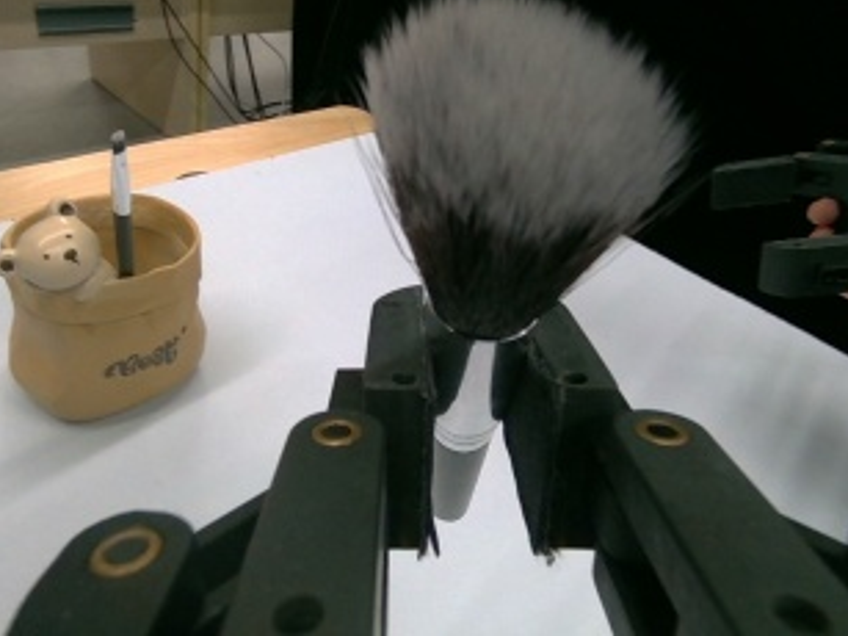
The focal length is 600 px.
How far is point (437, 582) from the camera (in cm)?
24.9
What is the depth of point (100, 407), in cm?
26.4
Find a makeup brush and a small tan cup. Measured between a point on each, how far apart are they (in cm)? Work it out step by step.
Makeup brush: pixel (531, 131), depth ≈ 6.6 cm
Small tan cup: pixel (109, 333), depth ≈ 24.4 cm
Gap in the image plane ≈ 13.8 cm
Depth gap = 24.4 - 6.6 = 17.8 cm
Total distance = √(gap in the image plane² + depth gap²) = √(13.8² + 17.8²) = 22.5 cm
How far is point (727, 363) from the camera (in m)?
0.409
